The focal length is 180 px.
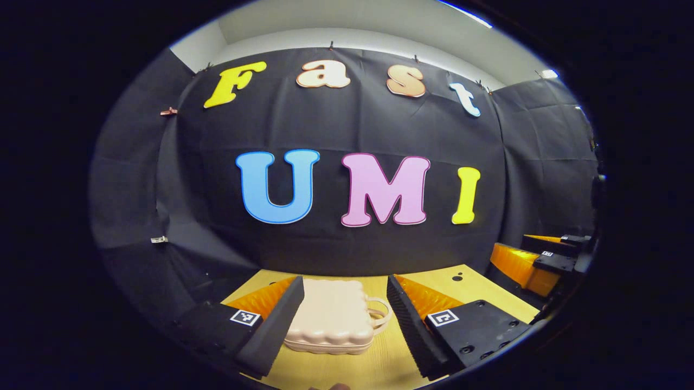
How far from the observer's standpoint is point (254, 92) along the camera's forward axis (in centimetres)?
57.9

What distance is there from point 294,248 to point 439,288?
0.678 meters

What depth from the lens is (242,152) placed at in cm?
60.4

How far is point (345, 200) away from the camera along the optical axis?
2.143 ft

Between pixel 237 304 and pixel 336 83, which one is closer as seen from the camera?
pixel 237 304

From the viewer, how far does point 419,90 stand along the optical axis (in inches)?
23.09

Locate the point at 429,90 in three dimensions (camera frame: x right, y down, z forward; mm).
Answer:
(384, -560, 582)

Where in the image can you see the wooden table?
[347, 368]

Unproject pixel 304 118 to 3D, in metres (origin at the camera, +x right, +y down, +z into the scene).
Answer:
(-0.165, -0.358, 0.611)

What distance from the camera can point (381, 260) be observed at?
0.692m

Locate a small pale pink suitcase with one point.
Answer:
(331, 317)

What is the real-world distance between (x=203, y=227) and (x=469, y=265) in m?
1.372

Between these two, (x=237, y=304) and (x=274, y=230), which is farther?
(x=274, y=230)

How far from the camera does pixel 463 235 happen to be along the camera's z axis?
673 mm

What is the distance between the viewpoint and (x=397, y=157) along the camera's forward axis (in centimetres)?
63.1

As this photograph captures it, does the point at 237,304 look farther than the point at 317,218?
No

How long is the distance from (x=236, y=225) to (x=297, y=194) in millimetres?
343

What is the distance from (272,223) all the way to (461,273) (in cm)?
95.0

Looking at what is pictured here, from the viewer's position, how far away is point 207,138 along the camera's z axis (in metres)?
0.580
